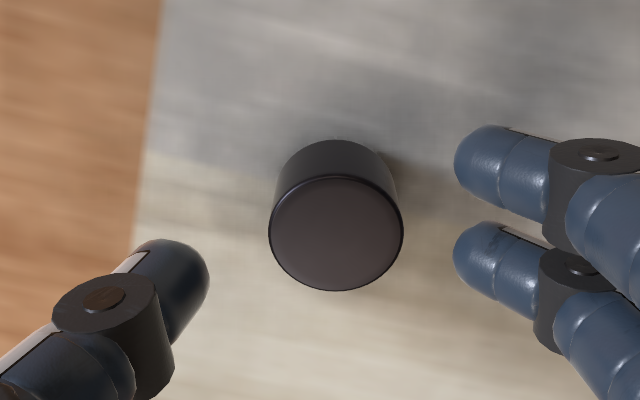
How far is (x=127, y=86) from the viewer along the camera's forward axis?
0.14 m

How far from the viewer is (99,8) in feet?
0.44

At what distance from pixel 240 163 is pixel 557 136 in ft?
0.26

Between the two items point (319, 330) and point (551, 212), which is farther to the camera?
point (319, 330)

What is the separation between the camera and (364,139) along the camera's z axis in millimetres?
147

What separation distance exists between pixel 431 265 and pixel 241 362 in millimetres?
66

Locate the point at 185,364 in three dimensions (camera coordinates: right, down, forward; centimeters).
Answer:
(-4.2, 5.1, 18.1)

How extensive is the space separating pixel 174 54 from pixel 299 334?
0.09m

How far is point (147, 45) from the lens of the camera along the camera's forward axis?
0.450 ft

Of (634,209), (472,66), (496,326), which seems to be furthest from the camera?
(496,326)

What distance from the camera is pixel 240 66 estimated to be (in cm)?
13.9

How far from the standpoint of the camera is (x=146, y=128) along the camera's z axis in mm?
146

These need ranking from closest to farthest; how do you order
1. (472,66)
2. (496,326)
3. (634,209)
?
(634,209) → (472,66) → (496,326)

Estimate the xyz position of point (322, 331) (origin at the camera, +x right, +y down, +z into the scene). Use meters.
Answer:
(0.001, 0.039, 0.175)

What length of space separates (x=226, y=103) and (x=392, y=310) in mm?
77

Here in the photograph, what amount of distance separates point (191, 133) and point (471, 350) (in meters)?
0.10

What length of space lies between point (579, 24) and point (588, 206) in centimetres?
6.1

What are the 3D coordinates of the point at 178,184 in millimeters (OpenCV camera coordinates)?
(-37, -4, 153)

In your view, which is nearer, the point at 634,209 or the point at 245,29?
the point at 634,209

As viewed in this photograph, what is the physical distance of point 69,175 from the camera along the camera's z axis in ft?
0.50

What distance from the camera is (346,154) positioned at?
0.453 ft

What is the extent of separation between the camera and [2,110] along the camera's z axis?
0.14 metres

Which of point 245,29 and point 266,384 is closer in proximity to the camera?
point 245,29
